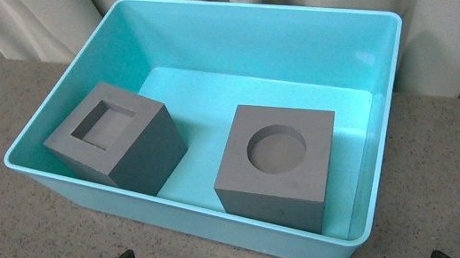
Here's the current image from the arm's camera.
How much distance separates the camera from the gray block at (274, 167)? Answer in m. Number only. 0.300
